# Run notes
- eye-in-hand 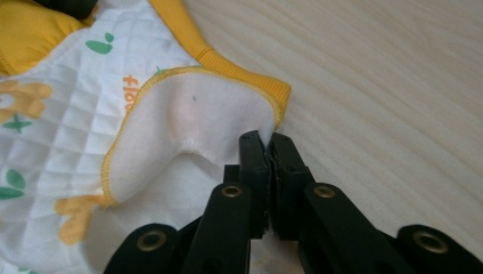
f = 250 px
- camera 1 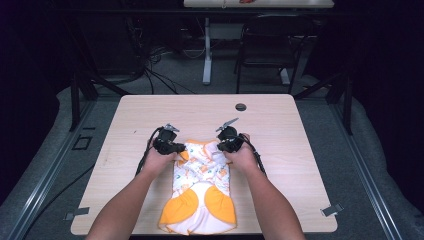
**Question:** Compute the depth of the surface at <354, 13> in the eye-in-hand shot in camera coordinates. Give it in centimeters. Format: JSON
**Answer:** {"value_cm": 15.9}

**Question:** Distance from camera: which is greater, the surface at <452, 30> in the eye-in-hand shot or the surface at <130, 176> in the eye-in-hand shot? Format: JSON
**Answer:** {"value": "surface at <452, 30> in the eye-in-hand shot"}

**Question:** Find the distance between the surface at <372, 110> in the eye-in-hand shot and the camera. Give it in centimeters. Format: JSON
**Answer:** {"value_cm": 13.8}

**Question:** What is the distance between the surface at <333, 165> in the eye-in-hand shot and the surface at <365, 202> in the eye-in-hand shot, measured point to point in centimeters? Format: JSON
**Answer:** {"value_cm": 2.4}

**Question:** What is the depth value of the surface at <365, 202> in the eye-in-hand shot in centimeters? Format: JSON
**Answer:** {"value_cm": 12.3}

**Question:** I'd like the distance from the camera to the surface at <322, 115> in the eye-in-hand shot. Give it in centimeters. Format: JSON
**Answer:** {"value_cm": 13.7}

